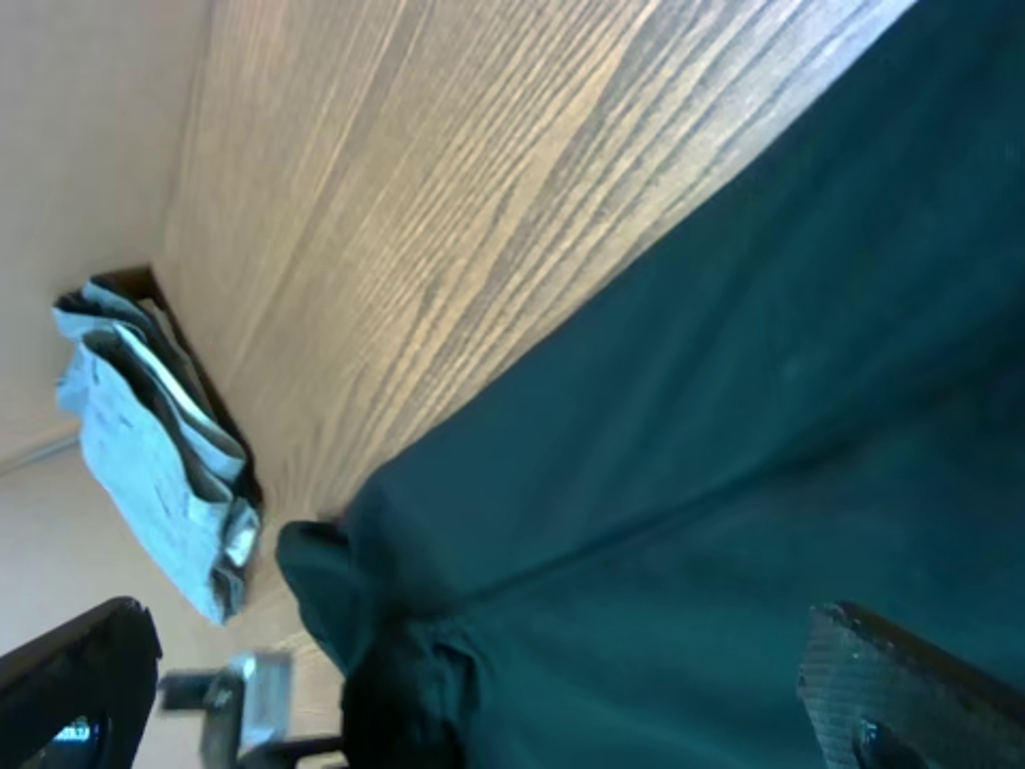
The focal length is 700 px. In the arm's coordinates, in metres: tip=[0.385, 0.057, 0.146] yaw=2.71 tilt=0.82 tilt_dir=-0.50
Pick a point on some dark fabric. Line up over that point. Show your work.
Dark fabric: at (838, 415)
Where the gripper would land: (881, 370)
Error right in the image ≈ -0.009 m
Error up in the image ≈ -0.016 m
Image right, in the arm's axes = (cos(yaw), sin(yaw)) = (cos(2.71), sin(2.71)) = (-0.908, 0.418)
Image up, in the arm's axes = (-sin(yaw), cos(yaw)) = (-0.418, -0.908)
Move = error right × image right + error up × image up = -0.009 × (-0.908, 0.418) + (-0.016) × (-0.418, -0.908) = (0.015, 0.011) m
Goal = tip + move = (0.385, 0.057) + (0.015, 0.011) = (0.400, 0.068) m
Length of the move = √(0.015² + 0.011²) = 0.019 m
Already lined up (within 0.02 m)? 0.019 < 0.02, so yes
